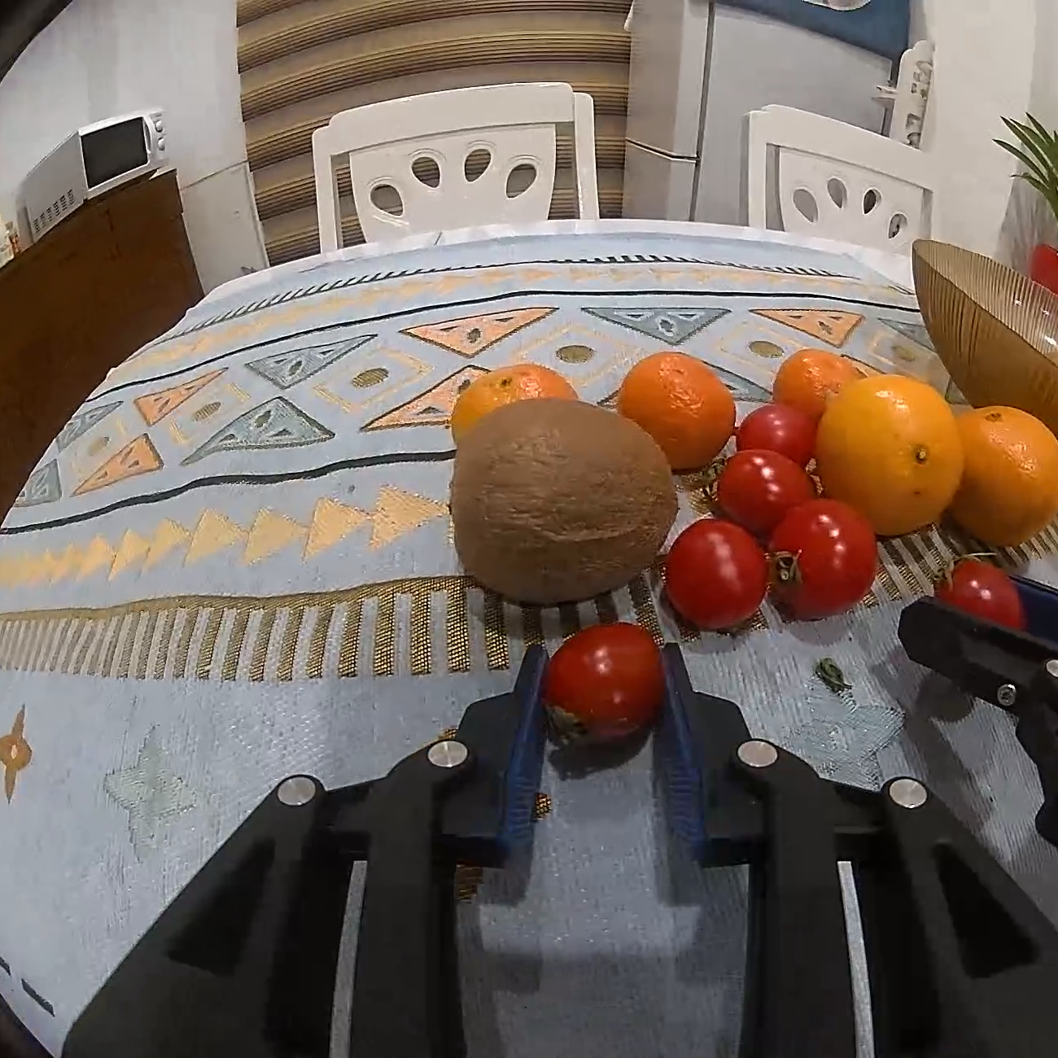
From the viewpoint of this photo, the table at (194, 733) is 10.2 cm away.
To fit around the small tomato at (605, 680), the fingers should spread 2.6 cm.
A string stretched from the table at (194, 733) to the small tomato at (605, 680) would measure 12.3 cm.
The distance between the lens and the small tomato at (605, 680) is 10.0 cm.
